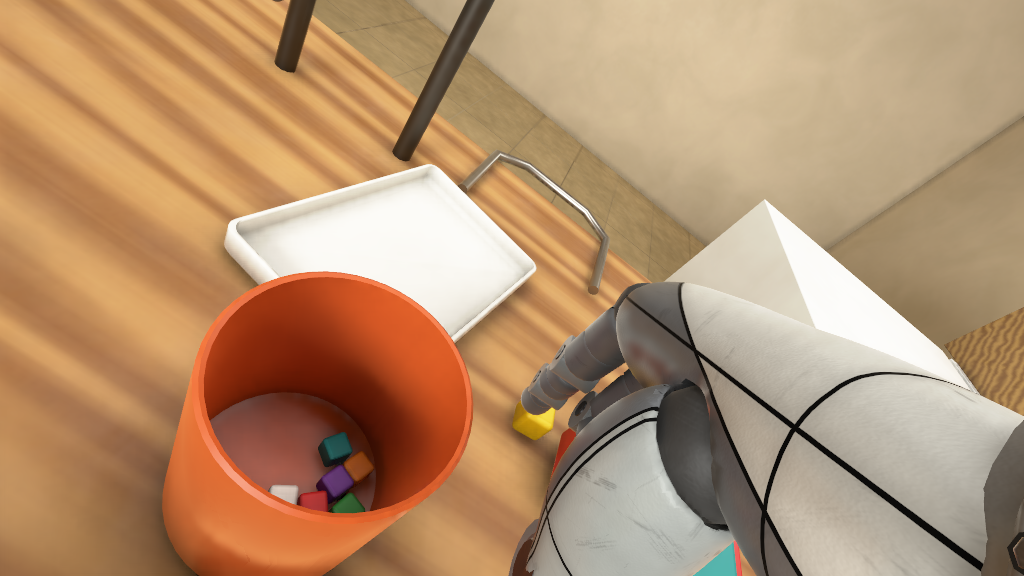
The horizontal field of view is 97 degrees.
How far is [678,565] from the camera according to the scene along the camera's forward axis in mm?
80

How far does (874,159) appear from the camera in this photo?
8.942ft

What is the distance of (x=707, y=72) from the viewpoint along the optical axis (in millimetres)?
2724

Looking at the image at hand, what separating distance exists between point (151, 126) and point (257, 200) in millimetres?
85

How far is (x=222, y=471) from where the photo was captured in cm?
13.1

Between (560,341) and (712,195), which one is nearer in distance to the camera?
(560,341)

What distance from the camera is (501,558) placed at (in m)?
0.27

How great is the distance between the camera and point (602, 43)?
279.6 cm

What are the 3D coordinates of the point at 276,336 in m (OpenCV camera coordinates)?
(-0.107, 0.022, 0.209)

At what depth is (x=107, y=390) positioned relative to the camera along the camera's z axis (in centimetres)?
21.8

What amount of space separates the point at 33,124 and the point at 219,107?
4.64 inches

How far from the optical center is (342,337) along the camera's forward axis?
22.8 cm

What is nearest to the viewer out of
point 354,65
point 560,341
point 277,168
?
point 277,168

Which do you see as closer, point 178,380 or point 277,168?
point 178,380

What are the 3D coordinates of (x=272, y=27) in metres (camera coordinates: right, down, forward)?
(-0.254, -0.276, 0.486)

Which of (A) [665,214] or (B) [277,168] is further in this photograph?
(A) [665,214]

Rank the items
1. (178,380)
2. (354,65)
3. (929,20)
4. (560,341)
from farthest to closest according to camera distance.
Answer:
1. (929,20)
2. (354,65)
3. (560,341)
4. (178,380)

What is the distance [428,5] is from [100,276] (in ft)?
10.75

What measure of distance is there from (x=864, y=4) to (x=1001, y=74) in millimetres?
793

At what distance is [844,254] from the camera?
2913 mm

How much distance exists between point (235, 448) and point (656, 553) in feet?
0.74

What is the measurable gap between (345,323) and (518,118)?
2.81 metres

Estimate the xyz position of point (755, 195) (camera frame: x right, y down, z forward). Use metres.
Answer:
(1.606, -0.610, 3.025)
